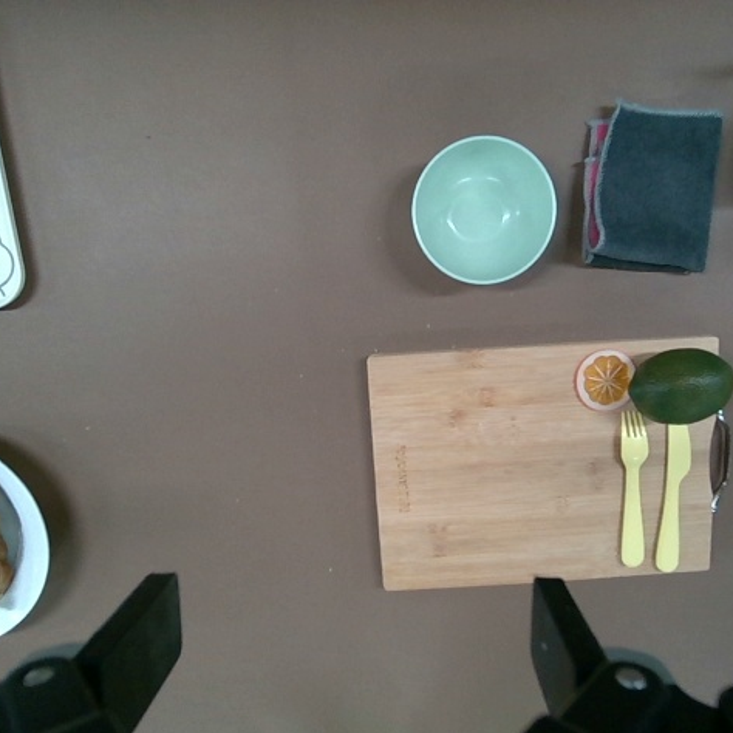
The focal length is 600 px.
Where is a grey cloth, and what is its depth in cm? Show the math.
Pixel: (653, 163)
Endpoints: (642, 269), (658, 111)
Span in the image = sqrt((658 - 642)^2 + (269 - 111)^2) = 159 px
Actual span: about 13.8 cm
Distance from the camera = focal length * actual span / span in the image = 600 * 13.8 / 159 = 52.1 cm
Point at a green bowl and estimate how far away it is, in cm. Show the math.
Pixel: (484, 194)
Endpoints: (484, 136), (484, 283)
Span in the image = 283 - 136 = 147 px
Actual span: about 12.1 cm
Distance from the camera = focal length * actual span / span in the image = 600 * 12.1 / 147 = 49.4 cm
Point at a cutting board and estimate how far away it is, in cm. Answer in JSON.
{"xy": [498, 472], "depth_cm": 57.7}
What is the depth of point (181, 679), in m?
0.630
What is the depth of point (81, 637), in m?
0.622
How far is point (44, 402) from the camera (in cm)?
57.9
